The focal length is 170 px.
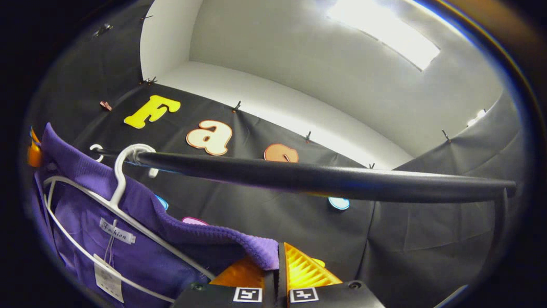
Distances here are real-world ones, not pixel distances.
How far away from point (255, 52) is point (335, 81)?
0.913 m

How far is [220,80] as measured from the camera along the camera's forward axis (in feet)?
5.035

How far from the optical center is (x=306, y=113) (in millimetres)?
1609

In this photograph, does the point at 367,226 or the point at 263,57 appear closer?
the point at 367,226

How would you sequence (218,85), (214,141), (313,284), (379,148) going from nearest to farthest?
(313,284)
(214,141)
(218,85)
(379,148)

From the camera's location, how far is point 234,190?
679 mm

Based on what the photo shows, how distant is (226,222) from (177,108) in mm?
746

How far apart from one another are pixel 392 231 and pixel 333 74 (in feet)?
5.376

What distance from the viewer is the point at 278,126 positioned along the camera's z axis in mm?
1006

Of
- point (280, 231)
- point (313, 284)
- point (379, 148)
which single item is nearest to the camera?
point (313, 284)

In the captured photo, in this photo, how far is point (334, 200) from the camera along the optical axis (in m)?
0.814

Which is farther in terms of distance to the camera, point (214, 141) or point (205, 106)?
point (205, 106)

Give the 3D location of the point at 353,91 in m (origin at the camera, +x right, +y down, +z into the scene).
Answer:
(0.871, -0.802, 1.581)

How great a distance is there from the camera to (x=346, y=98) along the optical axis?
1.707 metres

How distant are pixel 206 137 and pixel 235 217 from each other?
1.503ft

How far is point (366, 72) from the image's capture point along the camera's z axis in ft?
4.321

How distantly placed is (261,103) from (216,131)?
2.566ft

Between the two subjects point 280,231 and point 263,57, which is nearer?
point 280,231

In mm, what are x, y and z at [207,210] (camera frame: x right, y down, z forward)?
(-260, 246, 591)

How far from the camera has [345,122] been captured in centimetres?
179.4

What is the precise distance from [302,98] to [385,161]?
50.43 inches

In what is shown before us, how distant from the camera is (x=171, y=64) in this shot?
4.529ft

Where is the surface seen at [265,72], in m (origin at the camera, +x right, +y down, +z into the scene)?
(-0.086, -1.053, 1.695)
